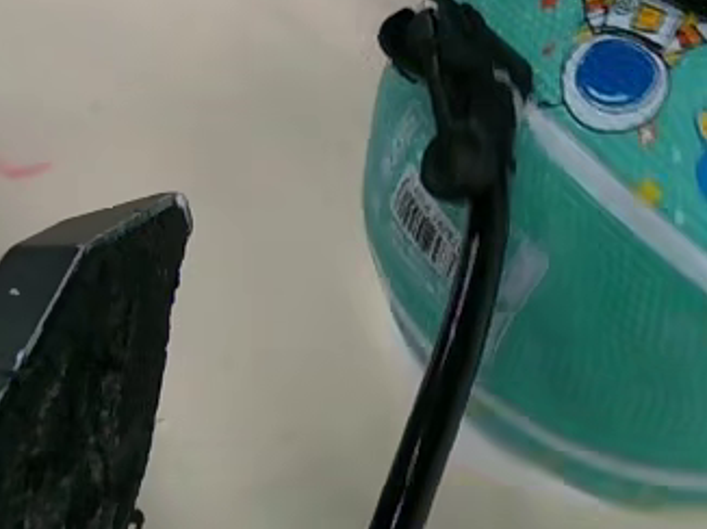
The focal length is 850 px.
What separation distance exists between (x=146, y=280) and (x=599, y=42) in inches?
4.65

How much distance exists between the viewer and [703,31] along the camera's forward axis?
165mm

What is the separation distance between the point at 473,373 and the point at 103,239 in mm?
82

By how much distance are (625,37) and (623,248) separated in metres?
0.043

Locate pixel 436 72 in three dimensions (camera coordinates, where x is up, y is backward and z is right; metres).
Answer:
(0.040, -0.172, 0.017)

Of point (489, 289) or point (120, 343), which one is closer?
point (120, 343)

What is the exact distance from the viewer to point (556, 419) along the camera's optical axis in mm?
197

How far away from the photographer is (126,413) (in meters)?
0.085

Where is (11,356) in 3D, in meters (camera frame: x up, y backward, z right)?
(-0.007, -0.065, -0.025)

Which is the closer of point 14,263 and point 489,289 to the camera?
point 14,263

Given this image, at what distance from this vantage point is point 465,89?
169 mm

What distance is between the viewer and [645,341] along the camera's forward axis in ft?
0.583

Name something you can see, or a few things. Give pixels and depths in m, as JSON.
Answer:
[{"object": "thin black hose", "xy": [426, 478], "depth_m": 0.135}]

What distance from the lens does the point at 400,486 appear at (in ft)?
0.438

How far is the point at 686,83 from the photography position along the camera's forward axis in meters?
0.164

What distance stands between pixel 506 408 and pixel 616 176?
64 mm

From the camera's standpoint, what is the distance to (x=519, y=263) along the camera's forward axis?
0.605 feet
